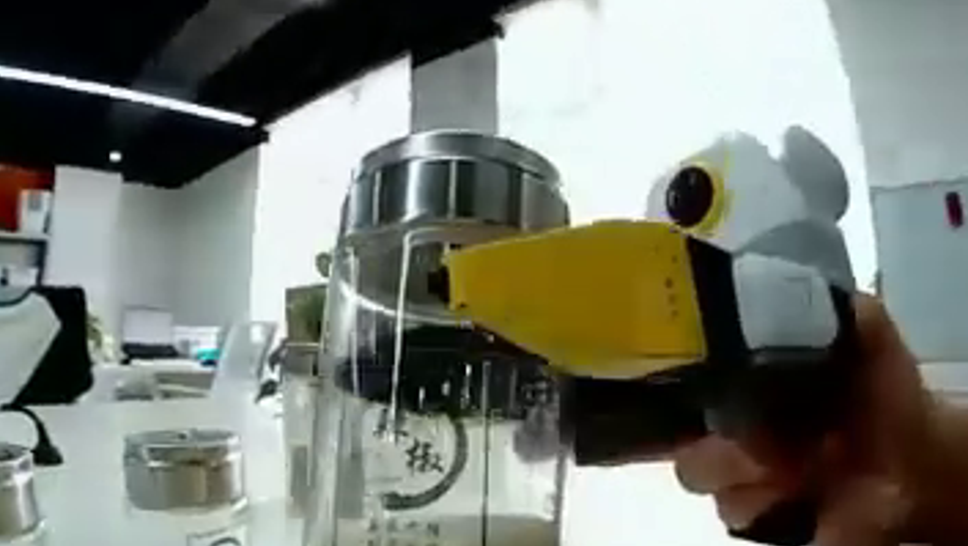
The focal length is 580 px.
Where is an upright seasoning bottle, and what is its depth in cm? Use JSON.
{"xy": [437, 456], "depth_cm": 9.5}
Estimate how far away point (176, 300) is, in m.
5.190
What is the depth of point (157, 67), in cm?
366.5
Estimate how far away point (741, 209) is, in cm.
17.4
